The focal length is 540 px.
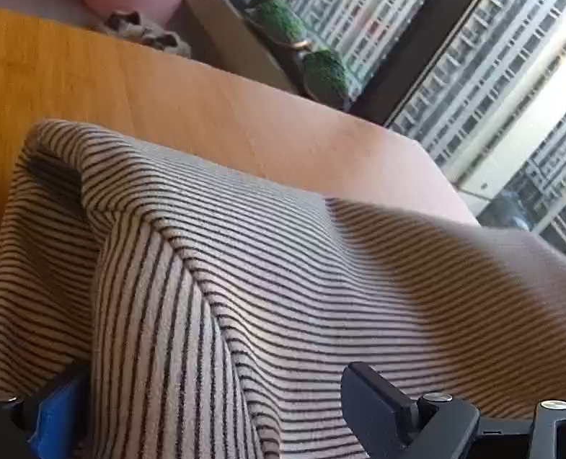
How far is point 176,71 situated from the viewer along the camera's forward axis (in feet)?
1.306

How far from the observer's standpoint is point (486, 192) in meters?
1.145

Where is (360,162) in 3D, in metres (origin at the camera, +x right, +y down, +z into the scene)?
(0.065, -0.056, 0.449)

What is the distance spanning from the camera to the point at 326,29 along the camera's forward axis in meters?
1.539

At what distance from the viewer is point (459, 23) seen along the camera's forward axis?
3.814ft

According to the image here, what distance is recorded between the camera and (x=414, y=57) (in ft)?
4.071

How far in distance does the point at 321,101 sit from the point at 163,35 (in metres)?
0.550

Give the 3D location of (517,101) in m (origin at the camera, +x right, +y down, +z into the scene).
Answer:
(0.519, -0.277, 1.082)

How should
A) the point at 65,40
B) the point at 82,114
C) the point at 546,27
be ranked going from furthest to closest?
1. the point at 546,27
2. the point at 65,40
3. the point at 82,114

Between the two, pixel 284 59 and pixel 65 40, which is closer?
pixel 65 40

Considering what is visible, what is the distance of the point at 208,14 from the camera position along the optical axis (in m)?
1.797

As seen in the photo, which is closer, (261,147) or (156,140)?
(156,140)

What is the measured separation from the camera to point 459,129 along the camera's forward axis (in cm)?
118.7

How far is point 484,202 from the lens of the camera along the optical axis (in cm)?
114.8

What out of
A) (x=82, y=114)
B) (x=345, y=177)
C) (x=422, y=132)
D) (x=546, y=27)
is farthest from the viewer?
(x=422, y=132)

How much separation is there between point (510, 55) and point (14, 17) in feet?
3.472

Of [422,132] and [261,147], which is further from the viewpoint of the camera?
[422,132]

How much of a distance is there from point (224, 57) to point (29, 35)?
142.7cm

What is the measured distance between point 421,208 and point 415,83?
893 millimetres

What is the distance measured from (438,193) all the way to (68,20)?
1445mm

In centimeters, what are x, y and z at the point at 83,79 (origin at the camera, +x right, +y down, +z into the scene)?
(-12.8, -9.8, 32.3)

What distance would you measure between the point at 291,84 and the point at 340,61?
155 millimetres

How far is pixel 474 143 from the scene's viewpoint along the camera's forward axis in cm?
116.4
